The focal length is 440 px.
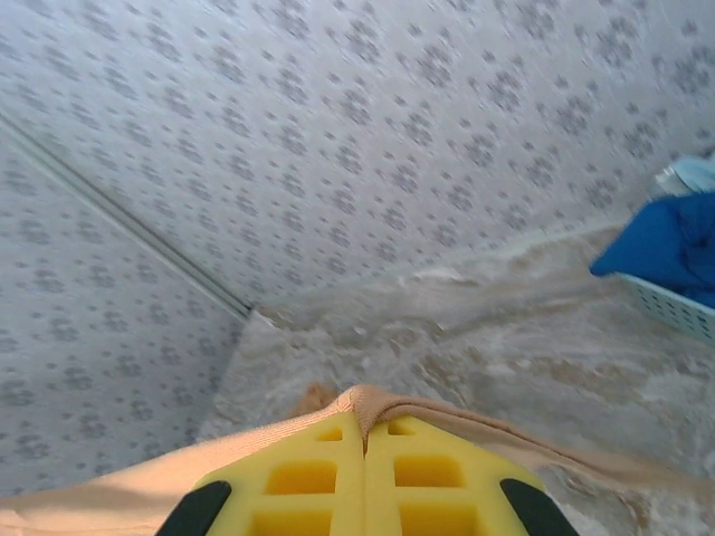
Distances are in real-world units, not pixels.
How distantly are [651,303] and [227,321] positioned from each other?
0.83m

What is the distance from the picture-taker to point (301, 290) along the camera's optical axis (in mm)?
925

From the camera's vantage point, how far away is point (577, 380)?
0.48 meters

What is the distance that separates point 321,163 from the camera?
0.65m

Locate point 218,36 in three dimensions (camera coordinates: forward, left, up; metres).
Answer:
(0.533, 0.173, 0.286)

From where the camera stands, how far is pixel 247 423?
0.76 m

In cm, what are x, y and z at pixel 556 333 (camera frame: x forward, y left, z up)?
(53.2, -24.3, -7.9)

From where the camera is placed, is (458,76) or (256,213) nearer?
(458,76)

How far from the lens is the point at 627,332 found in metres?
0.48

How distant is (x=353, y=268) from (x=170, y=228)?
37.9cm

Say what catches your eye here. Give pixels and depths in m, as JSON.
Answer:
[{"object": "light blue basket", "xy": [669, 309], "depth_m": 0.431}]

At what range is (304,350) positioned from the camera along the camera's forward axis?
0.80 metres

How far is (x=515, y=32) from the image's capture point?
45.4 cm

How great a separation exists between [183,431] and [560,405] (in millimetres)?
716

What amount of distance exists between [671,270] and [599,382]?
0.14m

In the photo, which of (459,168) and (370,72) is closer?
(370,72)

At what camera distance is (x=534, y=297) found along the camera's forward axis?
58.2 centimetres

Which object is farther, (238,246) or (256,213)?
(238,246)
